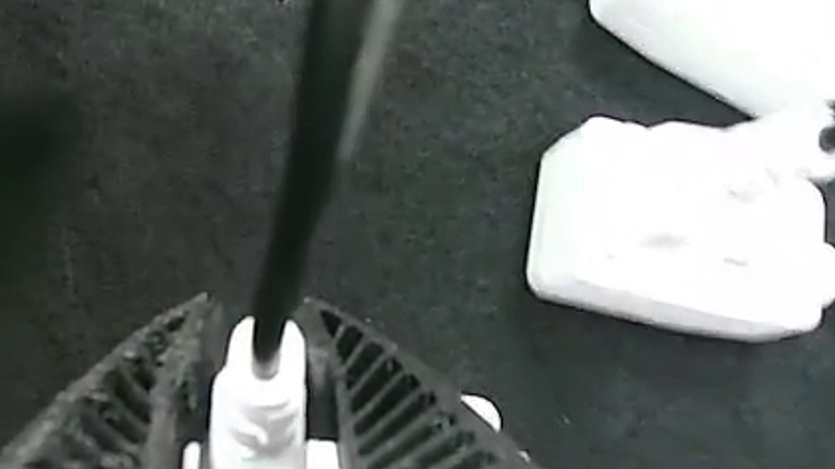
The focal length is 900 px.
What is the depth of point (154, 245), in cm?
15.5
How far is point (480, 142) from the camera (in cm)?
17.2
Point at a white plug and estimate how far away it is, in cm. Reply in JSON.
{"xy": [684, 227], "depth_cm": 14.1}
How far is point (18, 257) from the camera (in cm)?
15.1
